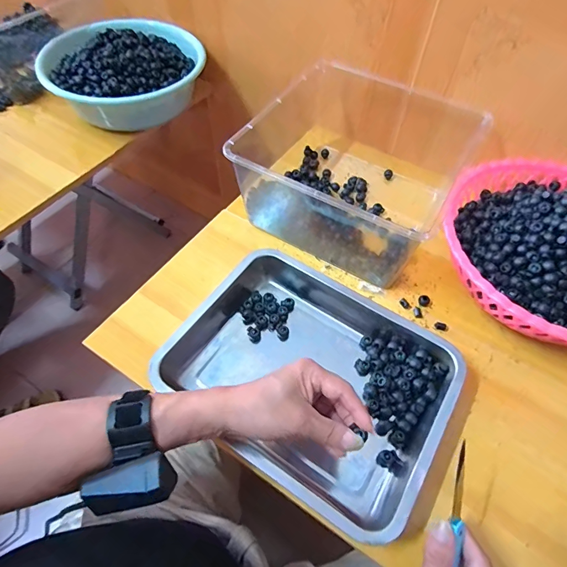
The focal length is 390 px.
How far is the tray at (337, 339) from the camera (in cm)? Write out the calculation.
Endpoints: (184, 320), (433, 507)
True size ≈ 38.1 cm
Apparent size = √((433 - 184)² + (507 - 320)²) = 311 px
Distance = focal length · true size / apparent size = 390 · 38.1 / 311 = 47.8 cm
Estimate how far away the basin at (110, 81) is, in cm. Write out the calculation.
Endpoints: (34, 65), (205, 65)
True size ≈ 33.5 cm
Apparent size = 205 - 34 = 171 px
Distance = focal length · true size / apparent size = 390 · 33.5 / 171 = 76.4 cm
